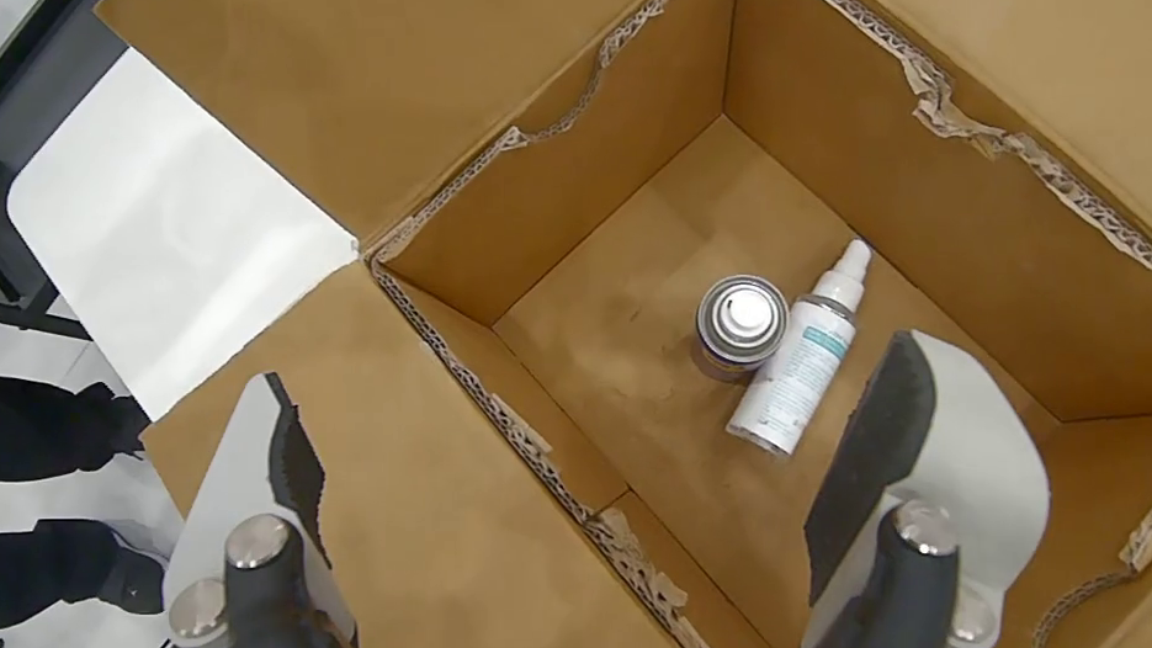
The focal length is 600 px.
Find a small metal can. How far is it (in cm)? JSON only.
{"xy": [739, 325], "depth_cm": 31.0}
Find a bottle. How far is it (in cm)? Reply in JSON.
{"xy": [773, 415], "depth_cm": 32.0}
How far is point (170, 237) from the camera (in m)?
0.47
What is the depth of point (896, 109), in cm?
27.3
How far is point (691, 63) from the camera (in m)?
0.34
